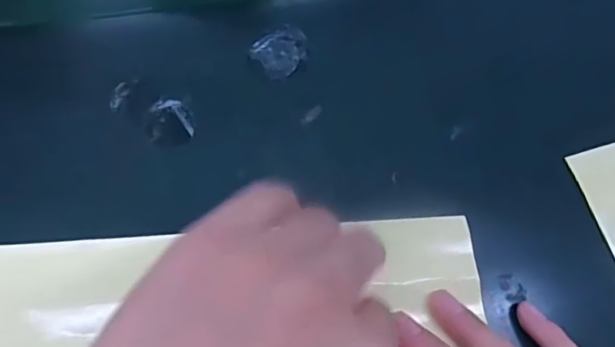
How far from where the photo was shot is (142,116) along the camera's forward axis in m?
0.26

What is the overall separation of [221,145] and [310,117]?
0.151 feet

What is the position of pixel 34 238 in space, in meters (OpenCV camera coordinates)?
(-0.194, 0.046, 0.366)

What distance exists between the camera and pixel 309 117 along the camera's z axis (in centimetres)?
26.4

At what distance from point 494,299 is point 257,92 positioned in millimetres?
148

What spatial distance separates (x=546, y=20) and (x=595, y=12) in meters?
0.03

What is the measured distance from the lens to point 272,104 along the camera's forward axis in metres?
0.26

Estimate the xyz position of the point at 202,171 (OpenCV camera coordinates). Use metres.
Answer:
(-0.051, -0.001, 0.252)

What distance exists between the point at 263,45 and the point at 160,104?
6.1cm

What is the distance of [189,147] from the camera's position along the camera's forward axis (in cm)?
25.4

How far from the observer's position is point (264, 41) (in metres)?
0.28

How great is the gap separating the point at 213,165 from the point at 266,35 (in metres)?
0.08

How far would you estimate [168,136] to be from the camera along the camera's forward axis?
0.838 ft

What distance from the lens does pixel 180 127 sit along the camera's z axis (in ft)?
0.84

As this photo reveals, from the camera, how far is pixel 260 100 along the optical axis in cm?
26.4

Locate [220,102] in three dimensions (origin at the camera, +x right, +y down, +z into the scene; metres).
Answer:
(-0.044, -0.036, 0.265)

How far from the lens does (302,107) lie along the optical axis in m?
0.27
